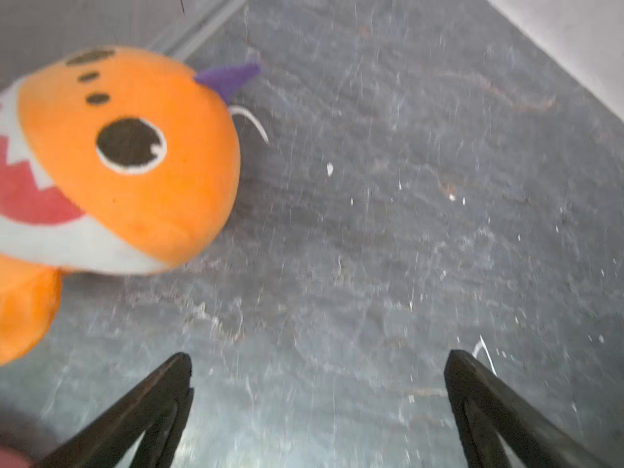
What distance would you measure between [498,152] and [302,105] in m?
0.22

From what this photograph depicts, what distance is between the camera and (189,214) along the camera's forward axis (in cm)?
12.2

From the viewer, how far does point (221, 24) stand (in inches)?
9.35

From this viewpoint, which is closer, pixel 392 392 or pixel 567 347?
pixel 392 392

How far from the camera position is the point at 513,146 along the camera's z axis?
28.5cm

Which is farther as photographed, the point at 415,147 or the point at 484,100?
the point at 484,100

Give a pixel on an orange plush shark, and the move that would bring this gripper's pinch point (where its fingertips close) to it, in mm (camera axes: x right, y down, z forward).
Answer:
(108, 162), offset (-83, -73, 7)

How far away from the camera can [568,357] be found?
9.85 inches

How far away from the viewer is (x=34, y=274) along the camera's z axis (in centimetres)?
12.3

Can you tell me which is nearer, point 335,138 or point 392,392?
point 392,392

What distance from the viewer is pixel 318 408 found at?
196 mm

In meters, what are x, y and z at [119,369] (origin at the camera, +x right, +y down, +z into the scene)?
(-0.124, 0.082, 0.176)

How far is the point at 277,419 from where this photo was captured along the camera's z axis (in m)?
0.19

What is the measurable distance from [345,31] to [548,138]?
0.27m

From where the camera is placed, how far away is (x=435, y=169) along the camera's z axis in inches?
10.11

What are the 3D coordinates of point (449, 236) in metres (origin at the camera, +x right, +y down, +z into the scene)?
(0.131, 0.001, 0.246)

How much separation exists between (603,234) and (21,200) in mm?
483

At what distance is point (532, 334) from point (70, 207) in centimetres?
35.0
